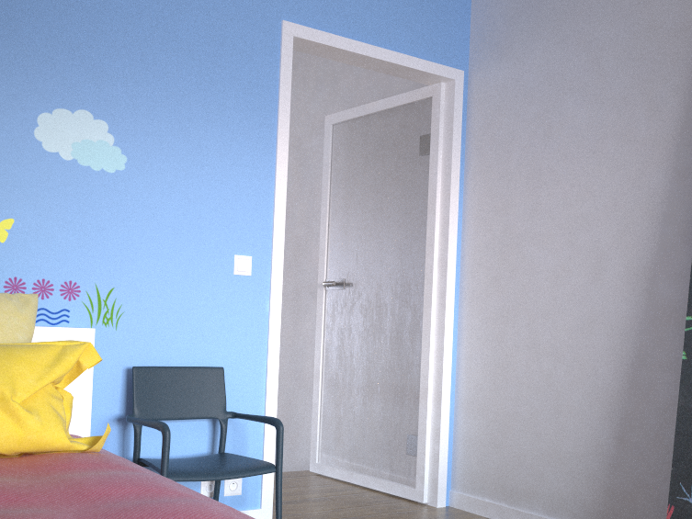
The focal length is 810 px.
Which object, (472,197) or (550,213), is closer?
(550,213)

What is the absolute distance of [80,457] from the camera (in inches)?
83.6

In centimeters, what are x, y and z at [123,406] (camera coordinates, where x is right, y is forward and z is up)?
(-84, 301, -55)

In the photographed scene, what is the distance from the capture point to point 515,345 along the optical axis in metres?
3.69

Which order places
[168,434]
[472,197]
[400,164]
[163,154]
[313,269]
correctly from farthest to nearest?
[313,269] > [400,164] > [472,197] > [163,154] > [168,434]

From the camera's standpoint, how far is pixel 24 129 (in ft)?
9.36

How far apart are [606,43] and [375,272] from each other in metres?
1.59

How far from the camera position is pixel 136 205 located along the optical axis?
3.08 meters

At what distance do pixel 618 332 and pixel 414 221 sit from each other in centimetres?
126

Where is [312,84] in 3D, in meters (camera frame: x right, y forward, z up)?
(-0.21, 5.29, 1.12)

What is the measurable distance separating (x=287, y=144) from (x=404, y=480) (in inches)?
70.1

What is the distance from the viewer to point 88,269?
116 inches

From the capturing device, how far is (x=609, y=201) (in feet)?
11.0

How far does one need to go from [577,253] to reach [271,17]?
1.61m

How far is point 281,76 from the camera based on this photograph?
11.4 feet

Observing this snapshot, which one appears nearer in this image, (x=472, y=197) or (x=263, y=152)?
(x=263, y=152)

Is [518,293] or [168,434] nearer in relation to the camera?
[168,434]

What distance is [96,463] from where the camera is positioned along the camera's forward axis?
81.9 inches

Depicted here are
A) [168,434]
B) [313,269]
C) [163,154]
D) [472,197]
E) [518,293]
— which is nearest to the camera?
[168,434]

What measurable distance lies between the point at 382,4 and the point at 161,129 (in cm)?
128

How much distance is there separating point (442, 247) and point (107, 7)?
187 centimetres

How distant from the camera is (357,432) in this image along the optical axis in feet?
14.3

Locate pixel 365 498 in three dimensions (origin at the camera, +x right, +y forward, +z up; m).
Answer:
(0.10, 4.00, -1.19)
